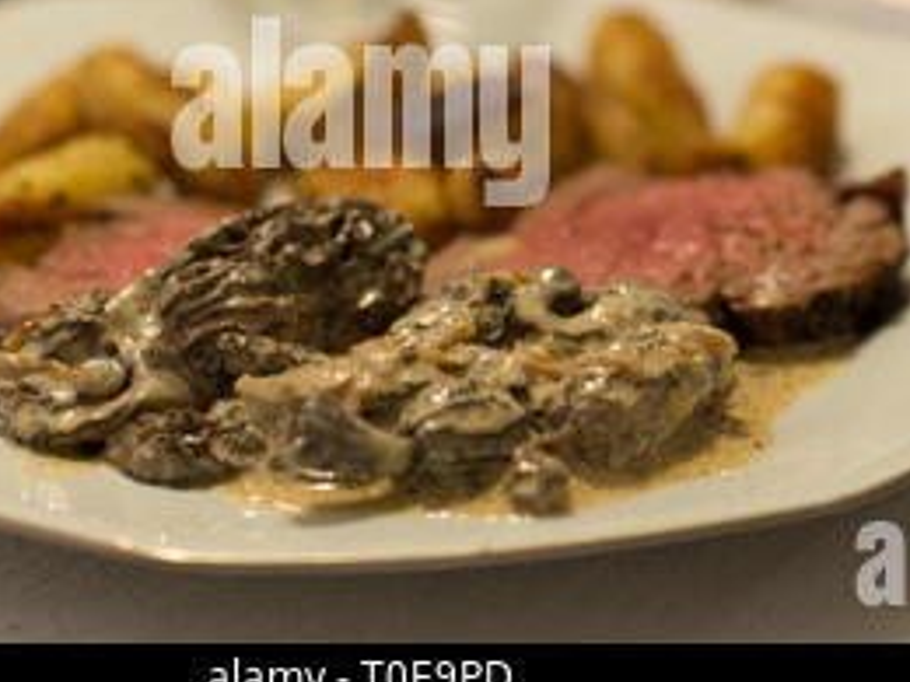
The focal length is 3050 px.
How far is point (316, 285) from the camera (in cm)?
50.8
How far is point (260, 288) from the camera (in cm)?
50.3
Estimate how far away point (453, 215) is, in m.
0.566
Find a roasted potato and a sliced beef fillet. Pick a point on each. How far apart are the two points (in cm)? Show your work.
Roasted potato: at (47, 194), depth ~ 56.9 cm
Sliced beef fillet: at (719, 246), depth ~ 54.8 cm
Offset across the image ~ 12.3 cm
Depth offset = 56.9 - 54.8 = 2.1 cm
Distance = sqrt(offset across the image**2 + depth offset**2) = sqrt(12.3**2 + 2.1**2) = 12.5 cm
